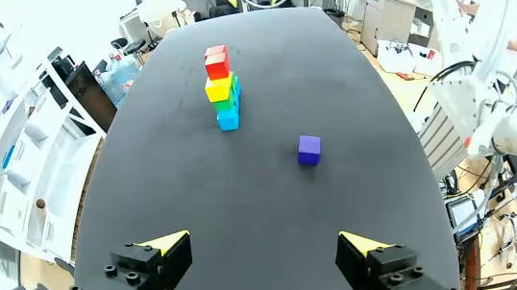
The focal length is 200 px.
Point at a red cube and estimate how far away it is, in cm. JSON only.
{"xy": [216, 64], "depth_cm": 26.6}
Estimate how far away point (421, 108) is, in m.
1.310
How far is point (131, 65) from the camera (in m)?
1.591
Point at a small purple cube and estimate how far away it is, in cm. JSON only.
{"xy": [309, 144], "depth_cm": 28.0}
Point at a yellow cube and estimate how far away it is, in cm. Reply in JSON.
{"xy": [218, 88], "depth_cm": 28.4}
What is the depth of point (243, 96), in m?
0.391
